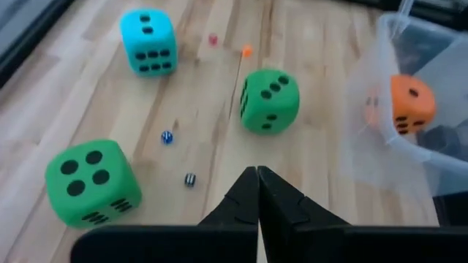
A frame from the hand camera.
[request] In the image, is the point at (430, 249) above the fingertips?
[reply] No
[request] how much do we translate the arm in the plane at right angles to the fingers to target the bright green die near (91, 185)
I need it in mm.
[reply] Left 163 mm; down 81 mm
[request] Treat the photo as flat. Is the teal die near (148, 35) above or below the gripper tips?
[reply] Above
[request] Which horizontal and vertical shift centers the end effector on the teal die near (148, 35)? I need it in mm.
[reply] Left 145 mm; up 73 mm
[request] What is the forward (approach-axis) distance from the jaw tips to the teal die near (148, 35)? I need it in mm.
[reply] 294 mm
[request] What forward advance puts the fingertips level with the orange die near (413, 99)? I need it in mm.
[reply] 280 mm
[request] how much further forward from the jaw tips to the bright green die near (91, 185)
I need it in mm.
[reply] 118 mm
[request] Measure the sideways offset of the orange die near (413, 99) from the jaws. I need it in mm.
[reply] Right 276 mm
